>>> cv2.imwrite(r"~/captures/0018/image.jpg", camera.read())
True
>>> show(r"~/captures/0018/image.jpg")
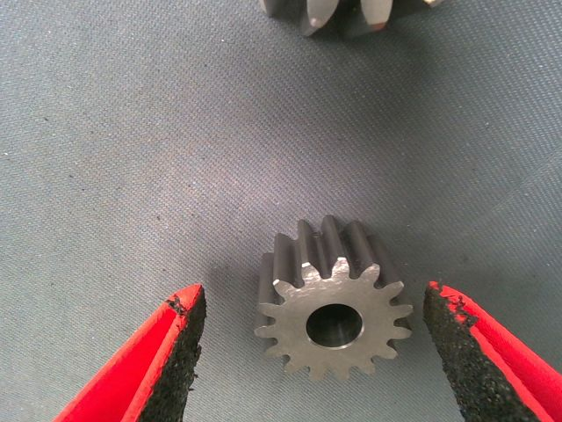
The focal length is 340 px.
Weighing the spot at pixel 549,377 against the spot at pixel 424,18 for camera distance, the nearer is the spot at pixel 549,377.
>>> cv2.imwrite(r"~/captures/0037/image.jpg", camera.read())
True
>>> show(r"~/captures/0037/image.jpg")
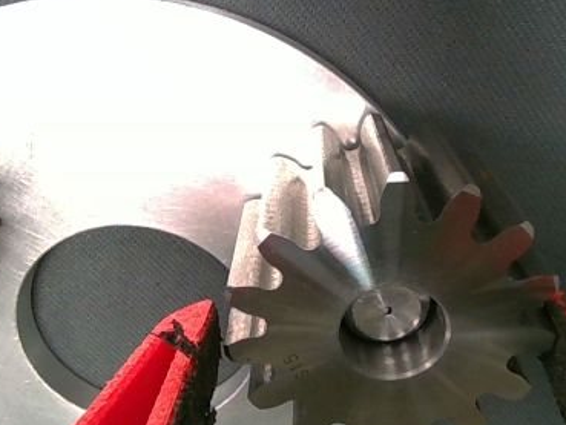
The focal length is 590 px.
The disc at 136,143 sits 11 centimetres from the camera.
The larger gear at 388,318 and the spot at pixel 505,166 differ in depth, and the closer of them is the larger gear at 388,318.
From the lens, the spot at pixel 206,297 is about 13 centimetres away.
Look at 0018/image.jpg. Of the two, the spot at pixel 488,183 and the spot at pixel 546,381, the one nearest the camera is the spot at pixel 546,381.
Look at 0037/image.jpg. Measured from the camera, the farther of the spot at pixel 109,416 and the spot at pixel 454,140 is the spot at pixel 454,140.
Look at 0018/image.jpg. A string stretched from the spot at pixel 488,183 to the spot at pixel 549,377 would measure 6 centimetres.
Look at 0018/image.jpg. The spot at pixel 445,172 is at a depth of 10 centimetres.
